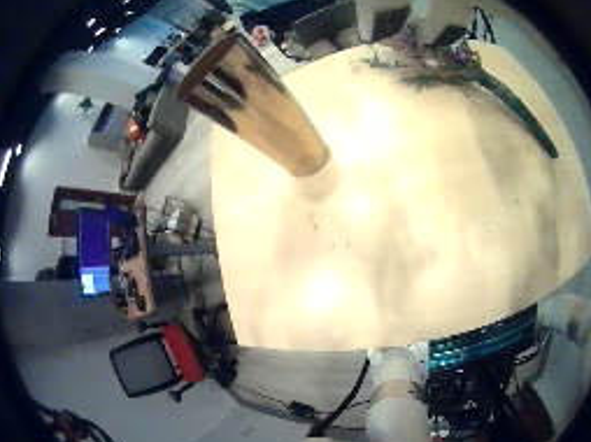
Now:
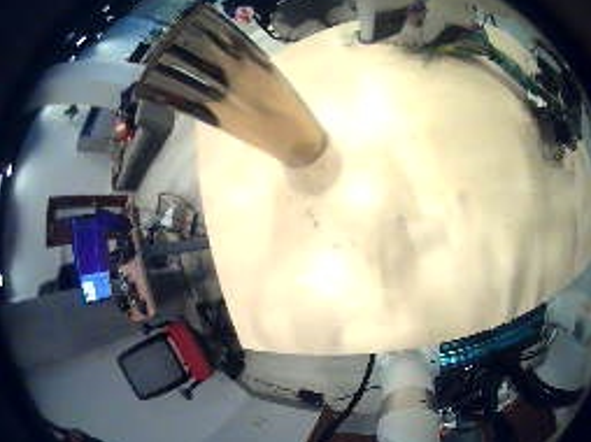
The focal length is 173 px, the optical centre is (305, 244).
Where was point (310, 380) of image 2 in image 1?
[301, 392]
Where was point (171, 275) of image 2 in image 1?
[170, 277]
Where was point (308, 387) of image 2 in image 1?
[298, 399]
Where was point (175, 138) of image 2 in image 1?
[186, 144]
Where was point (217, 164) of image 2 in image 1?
[228, 169]
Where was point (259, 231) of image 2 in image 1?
[263, 233]
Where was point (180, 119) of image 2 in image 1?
[193, 127]
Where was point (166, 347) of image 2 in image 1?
[159, 347]
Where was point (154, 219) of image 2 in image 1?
[159, 220]
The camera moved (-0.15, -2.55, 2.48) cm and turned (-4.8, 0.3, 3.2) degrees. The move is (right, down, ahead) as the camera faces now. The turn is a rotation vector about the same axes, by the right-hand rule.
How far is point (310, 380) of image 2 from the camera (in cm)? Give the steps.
Match in image 1: (301, 392)
Lens distortion: too large to triangulate
Depth by eye ≈ 121.4 cm
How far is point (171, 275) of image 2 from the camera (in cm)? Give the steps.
Match in image 1: (170, 277)
Lens distortion: too large to triangulate
Depth by eye ≈ 165.4 cm
